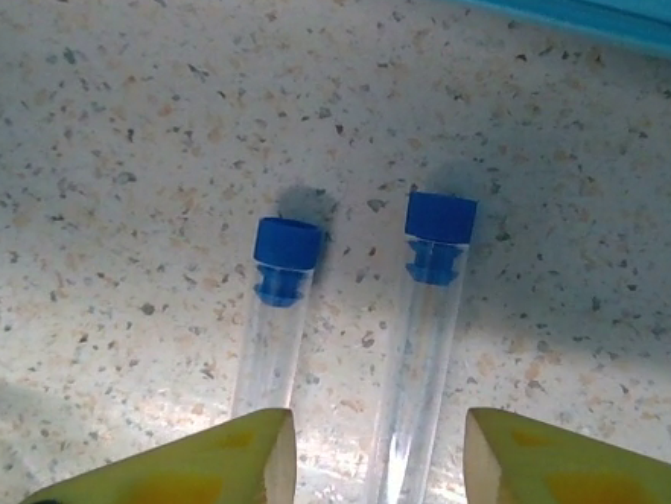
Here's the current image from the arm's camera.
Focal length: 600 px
Operator: Could you estimate how far the blue cap @ (x=440, y=220) is from the camera?
Robot: 0.134 m
Operator: I'd like the distance from the camera to pixel (x=128, y=186).
Robot: 0.167 m
Operator: distance from camera to pixel (x=442, y=20)?
Robot: 0.139 m
Operator: Which has the larger distance to the camera, pixel (x=169, y=213) or pixel (x=581, y=495)?
Robot: pixel (x=169, y=213)
Operator: Along the viewing direction, how far away is pixel (x=43, y=197)?
Robot: 0.175 m
Operator: Checking: how far is pixel (x=113, y=486) from my camera right now?
Robot: 0.070 m
Operator: Estimate the real-world distance between the blue cap @ (x=440, y=220) and pixel (x=426, y=216).
Robot: 0.003 m
